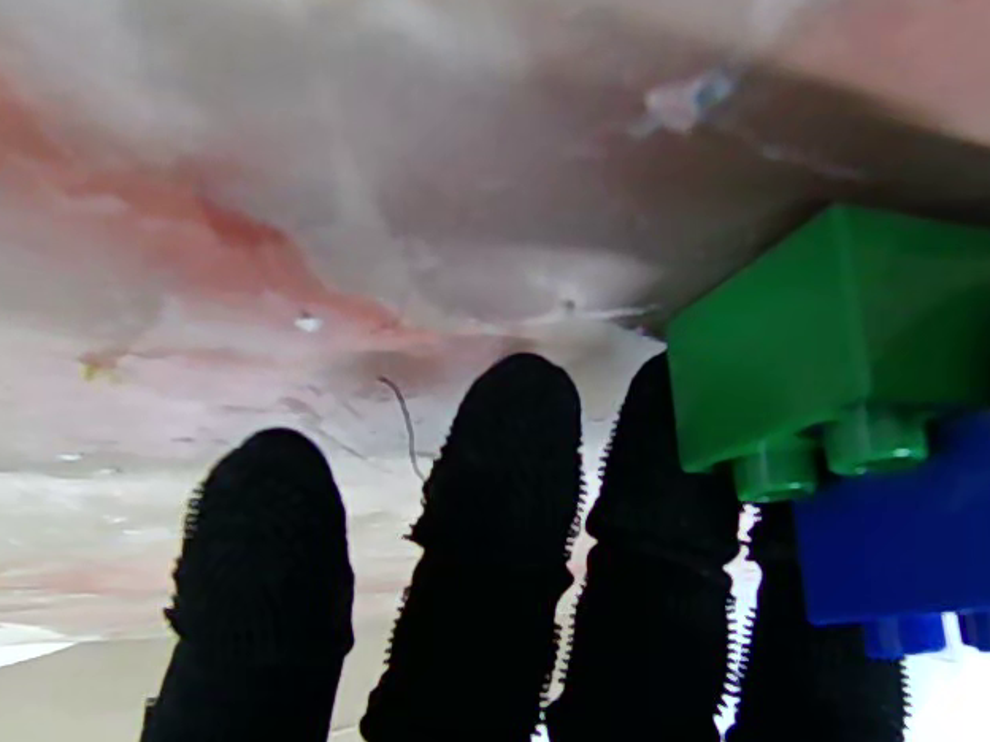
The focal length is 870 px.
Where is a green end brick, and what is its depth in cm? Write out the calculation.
Position in the image: (840, 343)
Opposite edges: (787, 236), (924, 427)
Apparent span = √((924 − 787)² + (427 − 236)²) = 235 px
True span ≈ 2.3 cm
Distance from the camera = focal length × true span ÷ apparent span = 870 × 2.3 ÷ 235 = 8.5 cm
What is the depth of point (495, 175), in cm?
7.6
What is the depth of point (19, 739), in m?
0.356
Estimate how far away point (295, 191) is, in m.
0.075
